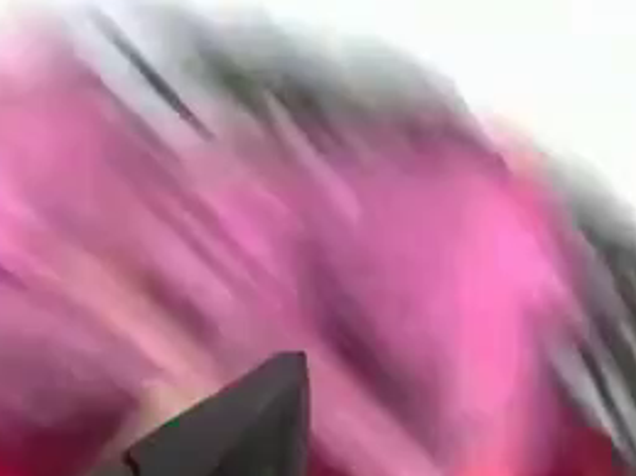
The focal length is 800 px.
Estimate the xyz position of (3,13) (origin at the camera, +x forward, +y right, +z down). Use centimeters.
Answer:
(27.8, -10.2, -7.4)

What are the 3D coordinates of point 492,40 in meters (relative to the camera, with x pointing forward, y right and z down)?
(0.268, 0.060, -0.068)

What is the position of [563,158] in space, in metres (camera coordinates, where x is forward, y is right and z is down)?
(0.270, 0.086, -0.028)

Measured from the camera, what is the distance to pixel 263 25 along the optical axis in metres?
0.274

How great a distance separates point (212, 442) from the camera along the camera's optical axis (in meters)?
0.078

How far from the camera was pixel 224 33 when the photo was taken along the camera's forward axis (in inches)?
10.81

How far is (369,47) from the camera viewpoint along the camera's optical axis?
272mm

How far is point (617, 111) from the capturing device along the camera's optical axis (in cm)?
26.7

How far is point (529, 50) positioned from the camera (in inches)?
10.54

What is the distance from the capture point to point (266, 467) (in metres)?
0.086

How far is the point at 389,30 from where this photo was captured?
0.271 meters

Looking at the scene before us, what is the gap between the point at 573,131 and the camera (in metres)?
0.269
